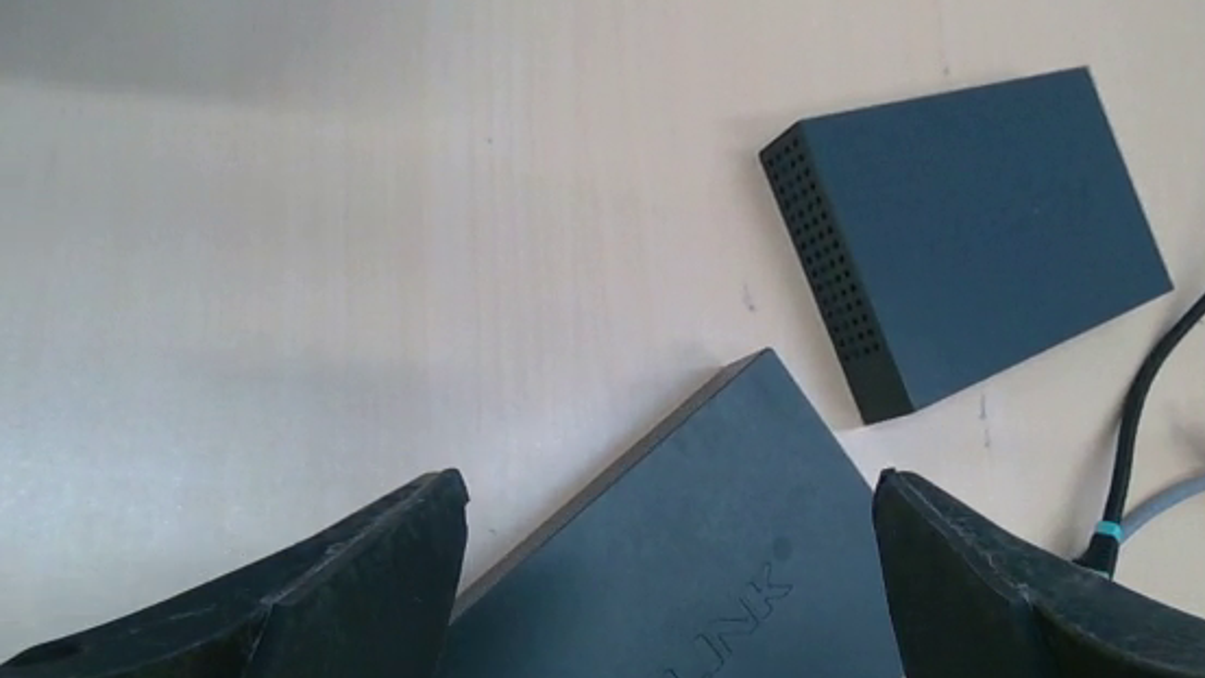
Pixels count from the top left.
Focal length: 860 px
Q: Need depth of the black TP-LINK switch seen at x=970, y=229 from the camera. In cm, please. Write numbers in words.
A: Twenty-nine centimetres
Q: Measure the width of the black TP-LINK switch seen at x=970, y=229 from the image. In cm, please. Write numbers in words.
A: Ten centimetres
